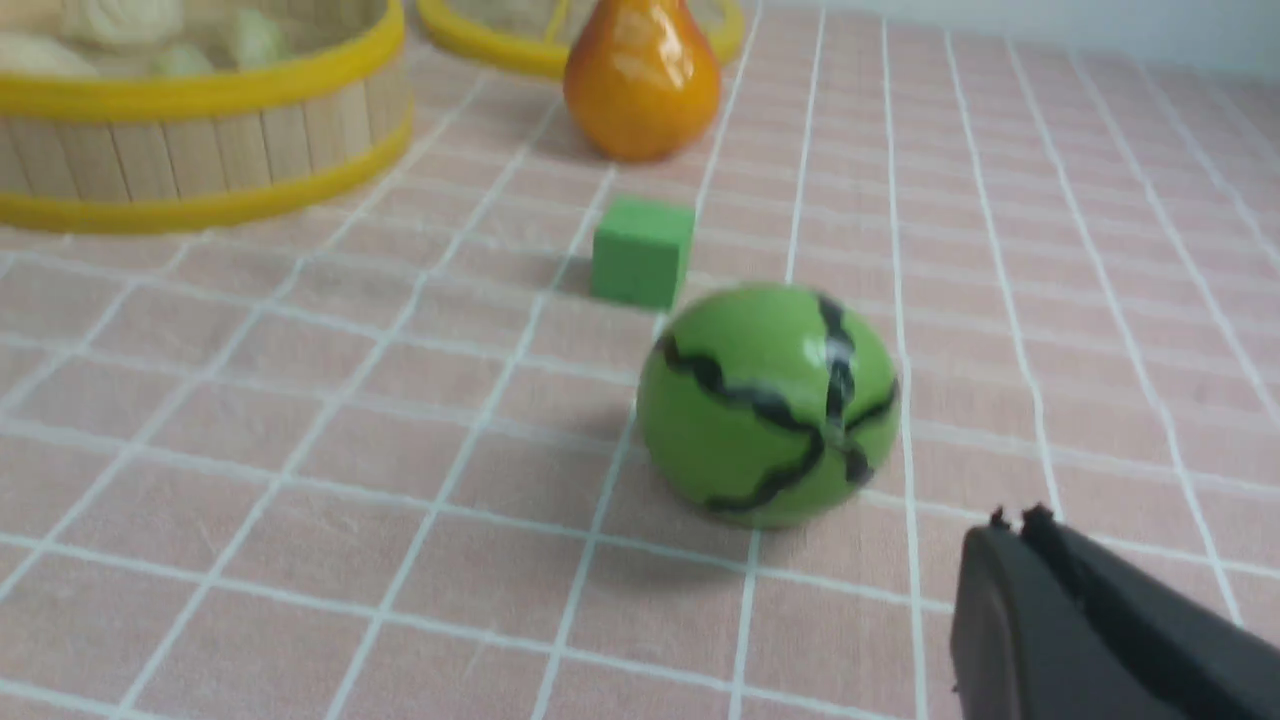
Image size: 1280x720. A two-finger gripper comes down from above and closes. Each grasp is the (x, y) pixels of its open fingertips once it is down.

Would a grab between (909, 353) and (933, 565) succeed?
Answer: No

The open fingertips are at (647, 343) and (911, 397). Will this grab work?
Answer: Yes

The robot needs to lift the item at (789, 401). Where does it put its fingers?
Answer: [[618, 394], [913, 415]]

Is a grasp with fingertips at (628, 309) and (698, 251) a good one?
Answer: Yes

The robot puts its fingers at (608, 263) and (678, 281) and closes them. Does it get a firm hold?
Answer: No

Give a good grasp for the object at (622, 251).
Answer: [[577, 258], [710, 286]]

